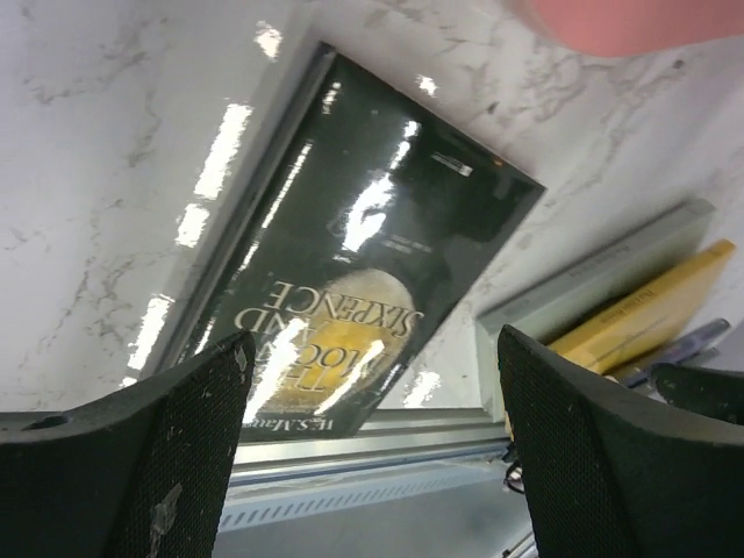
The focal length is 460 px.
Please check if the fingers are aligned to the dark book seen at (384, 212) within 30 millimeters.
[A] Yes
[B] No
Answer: [A]
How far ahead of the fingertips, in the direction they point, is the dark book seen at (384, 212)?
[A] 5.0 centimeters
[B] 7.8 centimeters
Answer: [B]
